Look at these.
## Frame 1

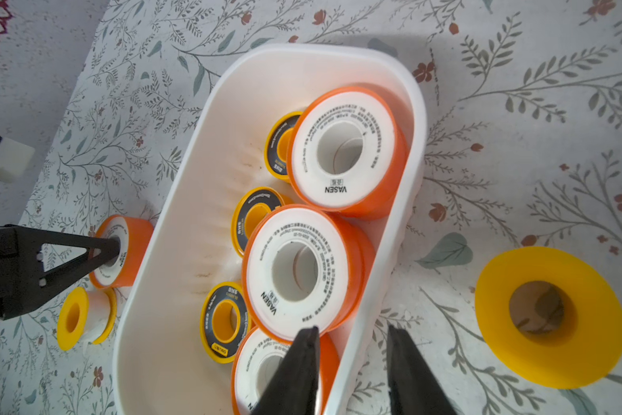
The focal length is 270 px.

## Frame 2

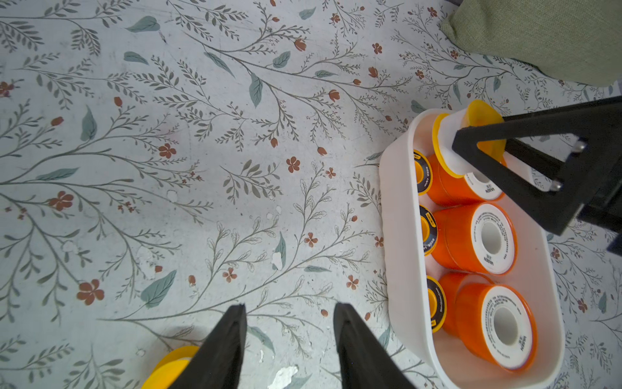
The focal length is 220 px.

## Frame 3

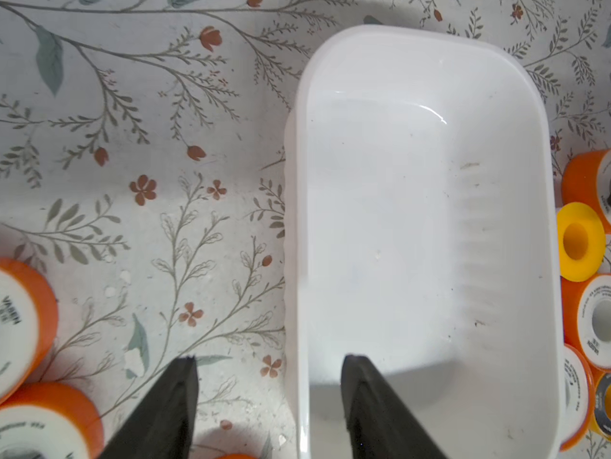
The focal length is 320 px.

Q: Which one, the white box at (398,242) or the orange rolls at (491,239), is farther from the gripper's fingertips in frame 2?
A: orange rolls
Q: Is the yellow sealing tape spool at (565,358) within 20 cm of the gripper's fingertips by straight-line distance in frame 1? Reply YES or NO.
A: YES
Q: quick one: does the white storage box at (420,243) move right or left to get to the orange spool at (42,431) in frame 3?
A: left
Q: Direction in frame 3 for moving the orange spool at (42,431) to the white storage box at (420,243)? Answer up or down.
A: up
